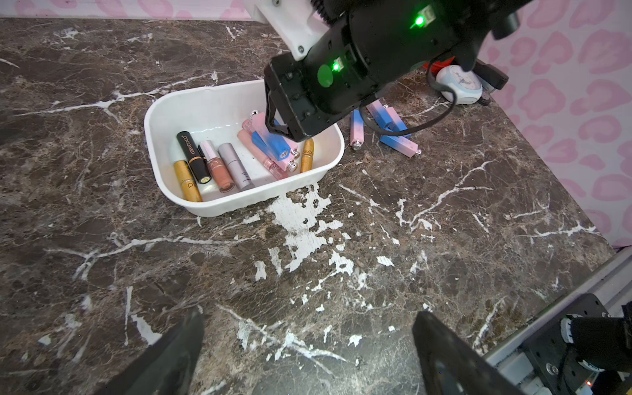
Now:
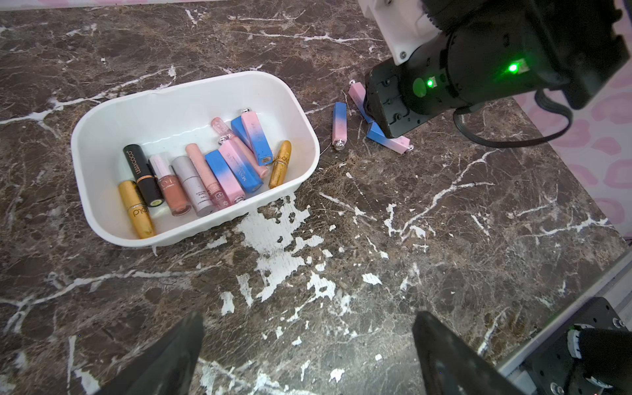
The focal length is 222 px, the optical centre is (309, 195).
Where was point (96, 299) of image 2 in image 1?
[149, 258]
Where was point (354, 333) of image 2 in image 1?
[369, 305]
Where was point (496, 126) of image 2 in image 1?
[493, 140]
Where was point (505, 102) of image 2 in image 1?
[501, 120]
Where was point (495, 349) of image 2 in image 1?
[495, 331]
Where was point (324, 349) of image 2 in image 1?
[344, 317]
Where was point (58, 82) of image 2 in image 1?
[120, 78]
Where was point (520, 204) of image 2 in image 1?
[516, 208]
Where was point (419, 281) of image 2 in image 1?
[427, 266]
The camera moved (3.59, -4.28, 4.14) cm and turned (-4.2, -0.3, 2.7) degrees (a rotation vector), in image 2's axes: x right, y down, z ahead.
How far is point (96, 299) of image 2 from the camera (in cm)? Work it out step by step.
In image 1: (149, 258)
Lens distortion: small
Without the rotation = (149, 258) rotated by (4.2, 0.3, -2.7) degrees = (156, 248)
Parallax in x = 156 - 96 = 60 px
Pixels from centre = 156 - 309 = -153 px
Depth = (focal length * move right - pixels from centre * move ahead) / parallax = (222 * 3.59 - (-153) * 4.14) / 60 = (796.98 - (-633.42)) / 60 = 1430.4 / 60 = 23.8 cm
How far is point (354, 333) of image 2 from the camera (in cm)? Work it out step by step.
In image 1: (369, 305)
Lens distortion: small, but non-square pixels can throw off triangulation
Depth by eye ~ 27.0 cm
